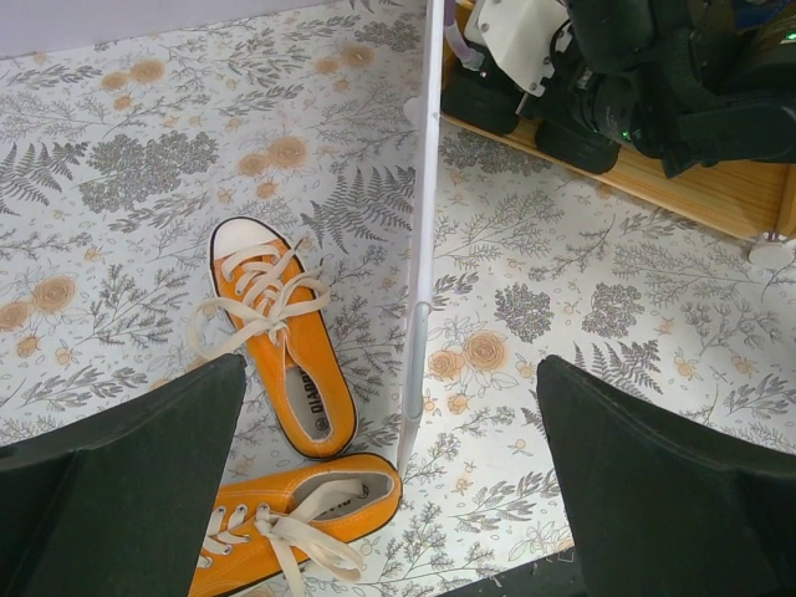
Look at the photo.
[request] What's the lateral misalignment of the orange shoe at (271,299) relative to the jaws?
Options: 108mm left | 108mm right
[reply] 108mm left
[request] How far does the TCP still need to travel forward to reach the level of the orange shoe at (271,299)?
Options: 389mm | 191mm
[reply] 191mm
